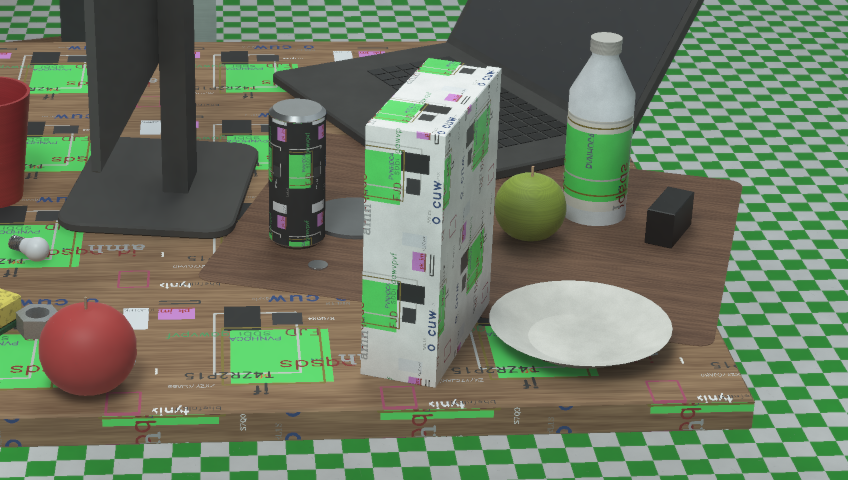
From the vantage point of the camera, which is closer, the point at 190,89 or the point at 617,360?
the point at 617,360

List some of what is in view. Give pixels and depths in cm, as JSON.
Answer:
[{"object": "plate", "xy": [580, 323], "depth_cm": 165.7}, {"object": "box", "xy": [428, 220], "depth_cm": 149.2}]

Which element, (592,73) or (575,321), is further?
(592,73)

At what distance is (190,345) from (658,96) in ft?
8.32

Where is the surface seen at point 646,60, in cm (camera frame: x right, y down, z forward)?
(23.7, -19.1, 202.2)

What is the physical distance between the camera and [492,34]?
2227 mm

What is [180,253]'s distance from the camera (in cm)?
176.7

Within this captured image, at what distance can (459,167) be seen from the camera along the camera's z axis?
59.63 inches

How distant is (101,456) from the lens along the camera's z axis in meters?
2.66

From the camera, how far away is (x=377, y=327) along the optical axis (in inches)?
60.88

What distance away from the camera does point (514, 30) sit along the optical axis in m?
2.20

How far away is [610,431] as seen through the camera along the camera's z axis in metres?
1.55

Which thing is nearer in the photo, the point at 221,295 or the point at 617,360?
the point at 617,360

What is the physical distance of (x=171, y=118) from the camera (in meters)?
1.83

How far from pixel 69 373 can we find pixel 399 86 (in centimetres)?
75.4

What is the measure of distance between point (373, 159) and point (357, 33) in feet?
9.39

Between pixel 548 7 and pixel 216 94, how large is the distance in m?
0.39

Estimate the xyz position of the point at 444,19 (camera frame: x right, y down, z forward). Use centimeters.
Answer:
(4.8, -51.4, 442.6)
